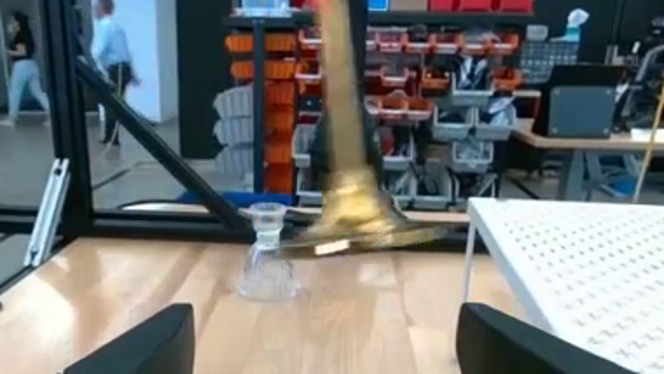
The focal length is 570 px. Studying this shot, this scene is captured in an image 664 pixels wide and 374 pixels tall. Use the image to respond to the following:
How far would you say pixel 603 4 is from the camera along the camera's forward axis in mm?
4387

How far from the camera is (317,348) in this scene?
486mm

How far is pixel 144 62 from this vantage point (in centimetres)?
464.1

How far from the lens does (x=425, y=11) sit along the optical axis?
2.279 metres

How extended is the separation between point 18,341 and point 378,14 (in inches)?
79.56

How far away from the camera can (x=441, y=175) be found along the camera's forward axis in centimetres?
241.9

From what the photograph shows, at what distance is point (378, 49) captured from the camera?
7.652 feet

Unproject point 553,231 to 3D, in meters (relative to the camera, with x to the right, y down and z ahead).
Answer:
(0.141, 0.030, 0.379)

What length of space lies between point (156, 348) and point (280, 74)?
272.3 cm

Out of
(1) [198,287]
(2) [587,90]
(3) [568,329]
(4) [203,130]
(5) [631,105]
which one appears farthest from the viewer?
(4) [203,130]

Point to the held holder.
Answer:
(339,121)

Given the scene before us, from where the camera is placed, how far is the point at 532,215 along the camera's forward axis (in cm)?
41.4

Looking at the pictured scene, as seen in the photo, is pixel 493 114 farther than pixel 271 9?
No

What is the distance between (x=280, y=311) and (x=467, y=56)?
1938 mm

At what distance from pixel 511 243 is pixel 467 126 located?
2.005 metres

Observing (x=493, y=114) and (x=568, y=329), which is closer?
(x=568, y=329)

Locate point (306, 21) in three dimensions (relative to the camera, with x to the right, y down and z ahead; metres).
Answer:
(-0.117, -0.692, 2.429)

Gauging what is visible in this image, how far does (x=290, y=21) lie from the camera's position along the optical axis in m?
2.613
